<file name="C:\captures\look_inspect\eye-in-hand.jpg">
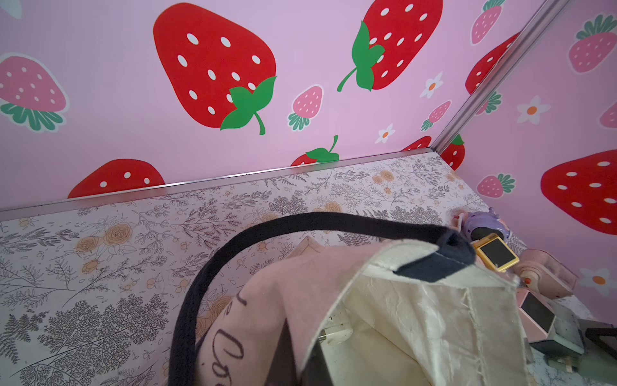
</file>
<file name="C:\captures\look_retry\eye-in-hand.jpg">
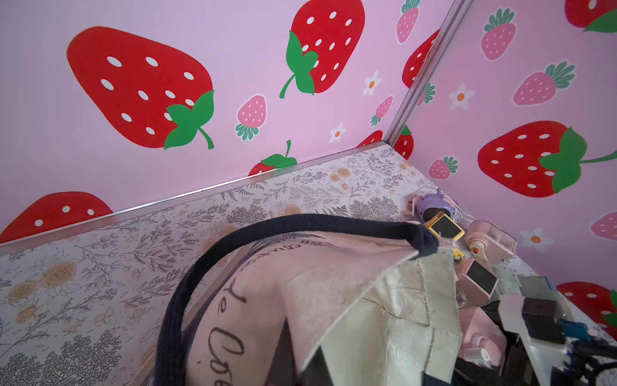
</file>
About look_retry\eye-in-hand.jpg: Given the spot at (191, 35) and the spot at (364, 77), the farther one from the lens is the spot at (364, 77).
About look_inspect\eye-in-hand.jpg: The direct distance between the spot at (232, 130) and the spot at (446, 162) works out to 0.706 m.
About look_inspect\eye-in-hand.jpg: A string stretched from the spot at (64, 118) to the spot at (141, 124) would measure 0.088 m.
